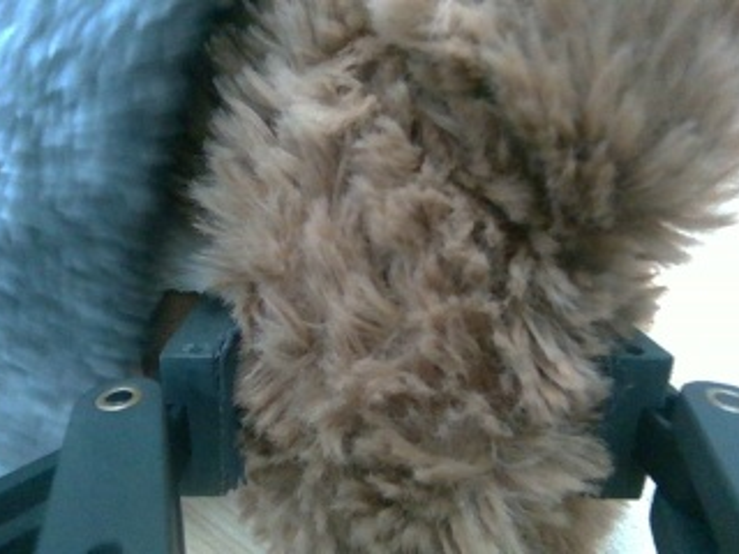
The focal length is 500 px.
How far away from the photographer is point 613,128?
0.079 metres

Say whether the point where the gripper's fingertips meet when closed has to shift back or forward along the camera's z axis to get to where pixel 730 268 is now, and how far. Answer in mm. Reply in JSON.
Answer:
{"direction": "forward", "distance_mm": 44}

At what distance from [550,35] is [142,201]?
8.3cm

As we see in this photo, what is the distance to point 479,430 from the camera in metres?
0.085

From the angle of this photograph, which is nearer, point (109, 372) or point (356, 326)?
point (356, 326)

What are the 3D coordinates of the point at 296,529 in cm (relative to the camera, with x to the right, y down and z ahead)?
(-1.3, 4.6, 9.0)

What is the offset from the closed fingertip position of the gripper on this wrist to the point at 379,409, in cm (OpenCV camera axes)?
(-0.2, 1.6, -2.7)

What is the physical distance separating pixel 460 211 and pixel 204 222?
48 millimetres

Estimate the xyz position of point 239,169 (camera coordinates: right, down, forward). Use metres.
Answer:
(-0.024, -0.020, 0.092)

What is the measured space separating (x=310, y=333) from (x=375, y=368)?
0.013m

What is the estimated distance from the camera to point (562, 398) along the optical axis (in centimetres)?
8.4

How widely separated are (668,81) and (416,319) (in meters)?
0.053

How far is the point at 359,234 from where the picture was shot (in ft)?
0.279

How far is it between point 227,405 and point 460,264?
0.047 m

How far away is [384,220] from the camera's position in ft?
0.274

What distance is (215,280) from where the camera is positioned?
0.306ft

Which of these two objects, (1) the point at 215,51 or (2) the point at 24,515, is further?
(1) the point at 215,51

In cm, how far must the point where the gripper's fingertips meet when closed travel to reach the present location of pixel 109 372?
6.6

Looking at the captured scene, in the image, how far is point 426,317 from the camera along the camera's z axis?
0.083 meters

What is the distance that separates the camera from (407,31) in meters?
0.080

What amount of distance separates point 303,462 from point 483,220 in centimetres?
5.4

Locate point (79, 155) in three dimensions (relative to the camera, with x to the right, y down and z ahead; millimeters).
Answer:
(-60, -25, 101)

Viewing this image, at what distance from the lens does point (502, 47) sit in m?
0.077

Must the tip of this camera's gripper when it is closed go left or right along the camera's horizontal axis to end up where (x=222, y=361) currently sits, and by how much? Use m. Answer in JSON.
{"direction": "left", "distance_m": 0.029}
